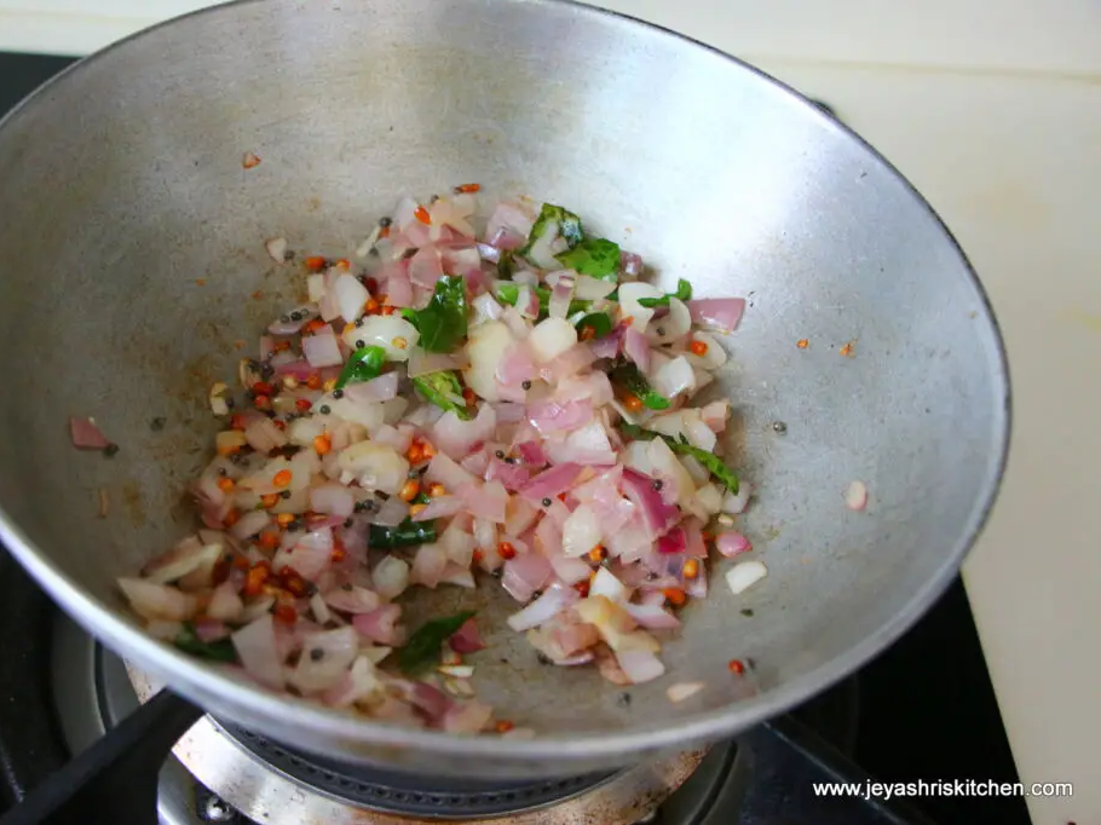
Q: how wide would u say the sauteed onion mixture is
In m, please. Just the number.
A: 0.121
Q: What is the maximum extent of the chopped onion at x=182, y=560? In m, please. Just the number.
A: 0.019
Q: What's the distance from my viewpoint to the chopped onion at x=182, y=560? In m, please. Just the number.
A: 0.337
